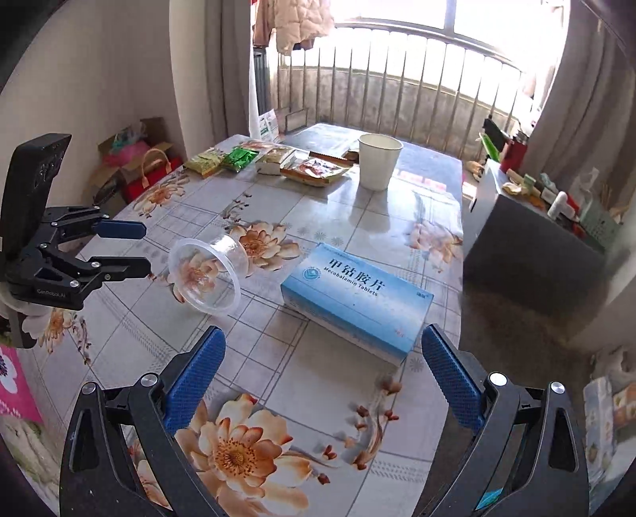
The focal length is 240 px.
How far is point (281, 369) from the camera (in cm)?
18.9
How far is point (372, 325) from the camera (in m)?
0.18
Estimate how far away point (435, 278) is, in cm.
25.9
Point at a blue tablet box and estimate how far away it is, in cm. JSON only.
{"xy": [367, 306], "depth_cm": 19.6}
